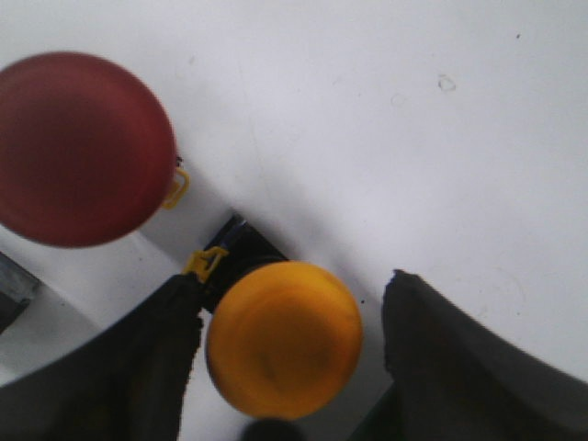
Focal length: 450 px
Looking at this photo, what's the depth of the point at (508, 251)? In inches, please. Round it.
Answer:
8 inches.
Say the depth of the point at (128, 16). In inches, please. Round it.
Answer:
6 inches.
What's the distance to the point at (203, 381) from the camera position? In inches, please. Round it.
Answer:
7 inches.
